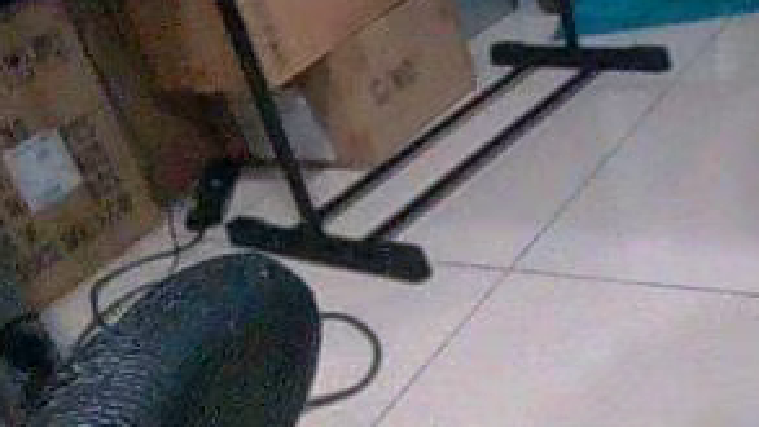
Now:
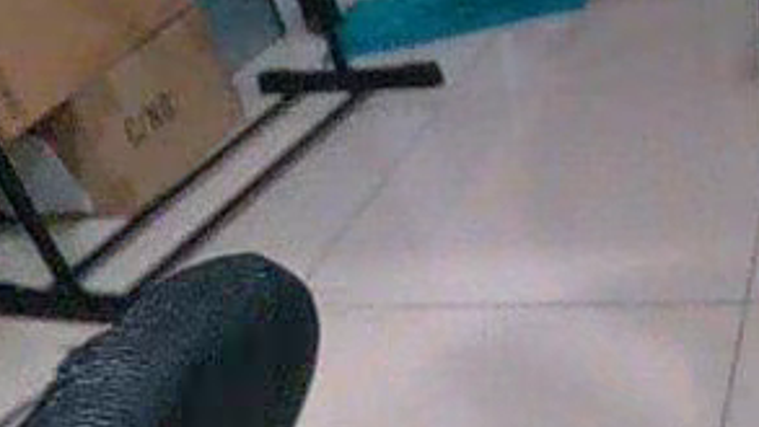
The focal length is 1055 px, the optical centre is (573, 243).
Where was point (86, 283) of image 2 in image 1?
[327, 227]
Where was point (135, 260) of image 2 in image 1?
[369, 211]
